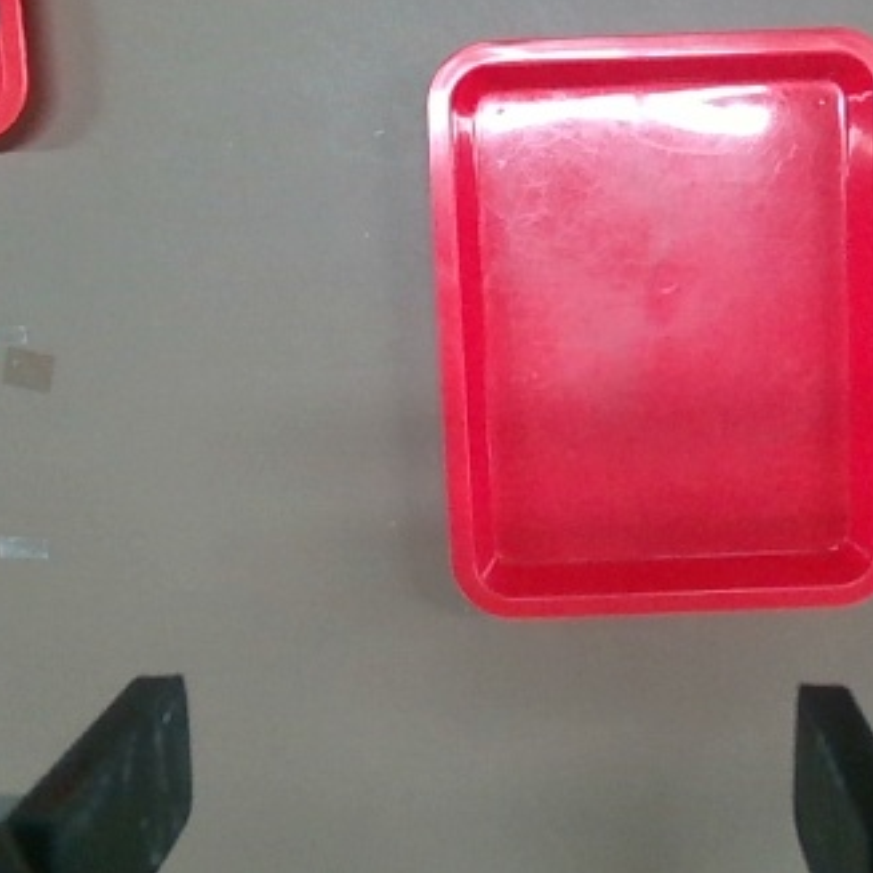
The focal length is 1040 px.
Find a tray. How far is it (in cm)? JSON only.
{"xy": [666, 212], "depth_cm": 61.0}
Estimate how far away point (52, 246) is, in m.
0.614
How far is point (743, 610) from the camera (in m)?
0.640
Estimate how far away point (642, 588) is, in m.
0.613
